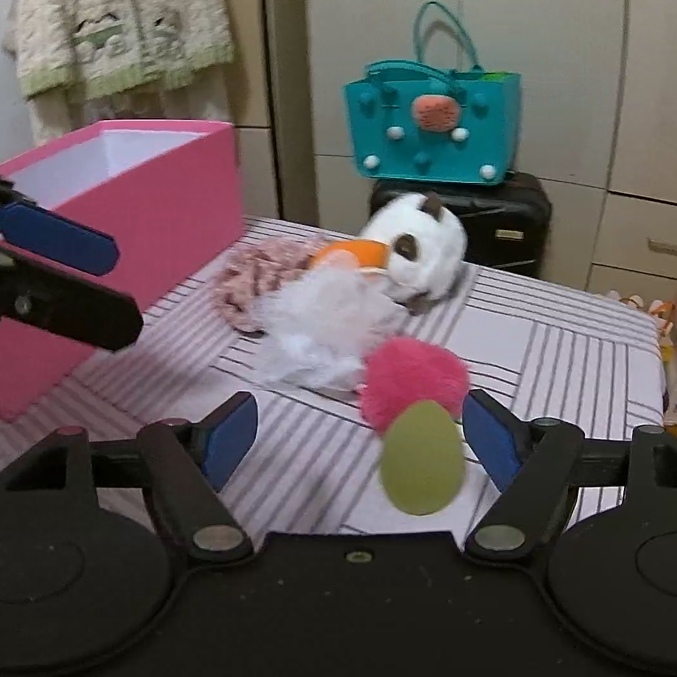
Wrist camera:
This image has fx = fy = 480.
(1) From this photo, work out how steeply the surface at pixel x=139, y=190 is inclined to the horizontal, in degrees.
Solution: 89
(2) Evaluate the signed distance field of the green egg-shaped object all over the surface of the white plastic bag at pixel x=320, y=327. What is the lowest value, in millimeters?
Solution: 44
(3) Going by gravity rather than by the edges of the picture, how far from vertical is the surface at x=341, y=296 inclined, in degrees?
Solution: 39
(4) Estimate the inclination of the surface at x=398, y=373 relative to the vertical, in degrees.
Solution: 67
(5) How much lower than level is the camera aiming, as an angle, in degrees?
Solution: 39
